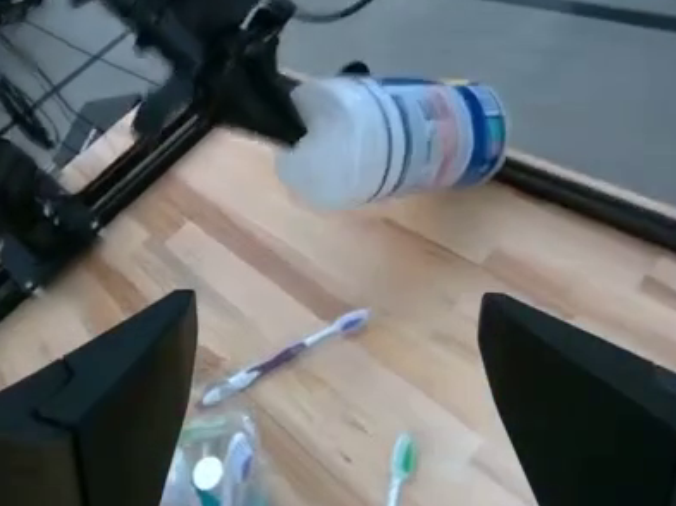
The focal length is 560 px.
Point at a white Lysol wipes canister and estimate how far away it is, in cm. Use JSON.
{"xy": [406, 136], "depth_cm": 46.3}
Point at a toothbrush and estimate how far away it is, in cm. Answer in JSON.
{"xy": [351, 320], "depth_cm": 52.3}
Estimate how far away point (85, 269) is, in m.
0.705
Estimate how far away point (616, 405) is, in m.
0.068
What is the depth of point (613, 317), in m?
0.456
